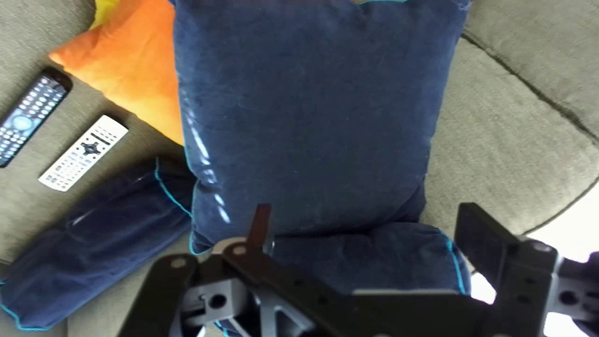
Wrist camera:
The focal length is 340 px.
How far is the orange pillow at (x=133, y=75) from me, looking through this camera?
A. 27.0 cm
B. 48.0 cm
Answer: B.
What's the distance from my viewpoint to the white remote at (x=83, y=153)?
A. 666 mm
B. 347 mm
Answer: A.
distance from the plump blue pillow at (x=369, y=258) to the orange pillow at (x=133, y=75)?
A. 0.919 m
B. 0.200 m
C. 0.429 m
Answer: C.
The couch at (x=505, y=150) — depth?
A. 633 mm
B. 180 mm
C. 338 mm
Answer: A.
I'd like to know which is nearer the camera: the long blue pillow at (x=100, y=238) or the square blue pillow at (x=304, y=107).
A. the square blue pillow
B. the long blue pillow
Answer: A.
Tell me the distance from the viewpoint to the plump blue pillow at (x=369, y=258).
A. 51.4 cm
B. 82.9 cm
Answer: A.
